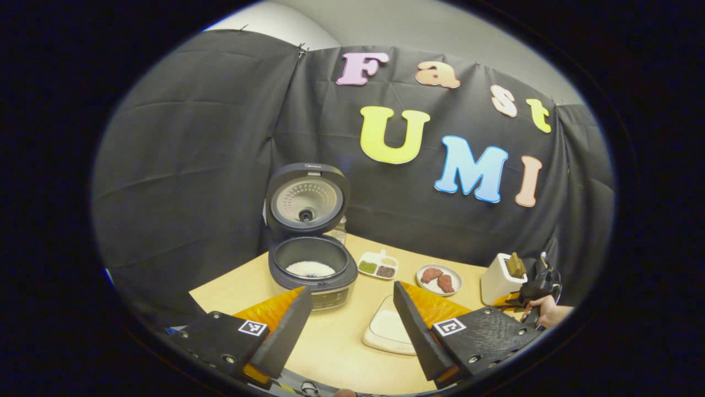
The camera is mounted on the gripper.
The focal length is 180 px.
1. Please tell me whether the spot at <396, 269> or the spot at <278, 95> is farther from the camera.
spot at <278, 95>
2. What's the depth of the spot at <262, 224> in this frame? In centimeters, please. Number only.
104.4
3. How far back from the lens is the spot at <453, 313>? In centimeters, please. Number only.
7.7
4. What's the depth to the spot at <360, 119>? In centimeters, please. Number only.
83.5
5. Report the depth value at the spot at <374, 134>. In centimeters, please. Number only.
82.6
